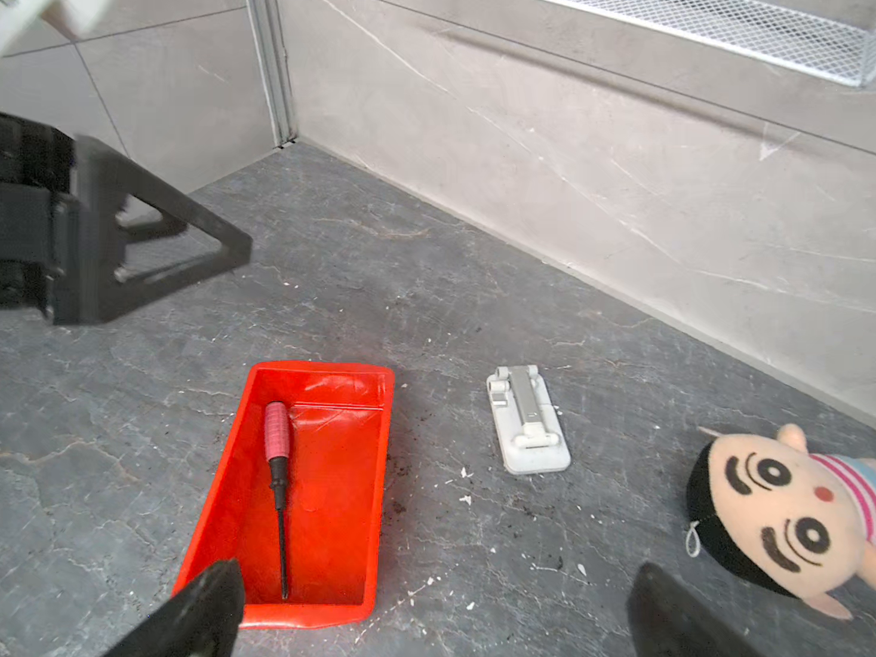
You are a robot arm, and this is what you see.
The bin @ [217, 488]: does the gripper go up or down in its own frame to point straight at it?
down
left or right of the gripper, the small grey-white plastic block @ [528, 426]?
right
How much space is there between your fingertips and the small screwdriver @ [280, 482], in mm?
302 millimeters
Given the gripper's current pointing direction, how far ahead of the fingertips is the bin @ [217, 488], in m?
0.171 meters
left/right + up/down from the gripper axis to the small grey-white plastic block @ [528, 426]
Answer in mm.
91 millimeters to the right and 154 millimeters down
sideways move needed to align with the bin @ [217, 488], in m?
0.168 meters to the left
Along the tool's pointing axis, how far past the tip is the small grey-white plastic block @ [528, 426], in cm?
25.7 centimeters
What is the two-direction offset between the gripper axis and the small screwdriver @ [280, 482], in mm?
137 millimeters to the left and 171 millimeters down
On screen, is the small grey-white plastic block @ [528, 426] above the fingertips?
yes
